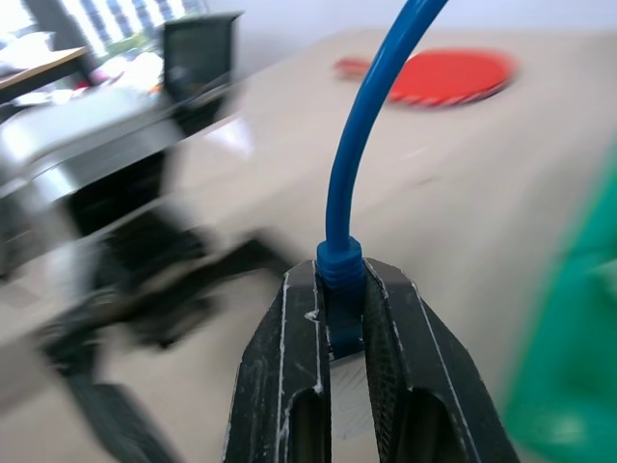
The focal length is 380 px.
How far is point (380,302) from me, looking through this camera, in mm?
Roughly 74 mm.
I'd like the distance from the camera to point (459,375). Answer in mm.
Roughly 61 mm.
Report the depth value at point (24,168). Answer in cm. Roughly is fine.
Roughly 11 cm.
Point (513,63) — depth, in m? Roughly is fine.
Roughly 0.47 m.
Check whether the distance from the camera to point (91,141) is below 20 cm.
Yes.
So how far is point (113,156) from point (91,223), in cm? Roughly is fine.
Roughly 3 cm.
